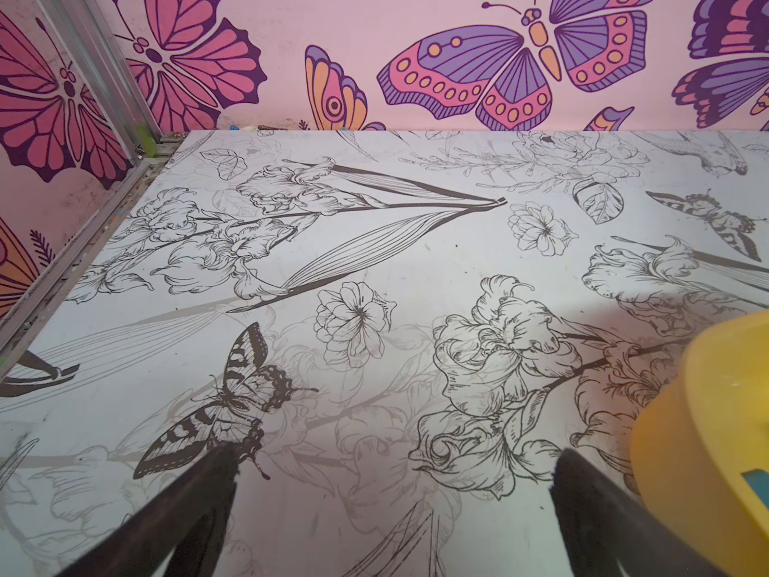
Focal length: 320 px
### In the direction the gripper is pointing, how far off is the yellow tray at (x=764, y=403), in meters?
Roughly 0.07 m.

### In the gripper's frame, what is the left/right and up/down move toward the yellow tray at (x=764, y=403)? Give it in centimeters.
20 cm to the right, then 5 cm down.

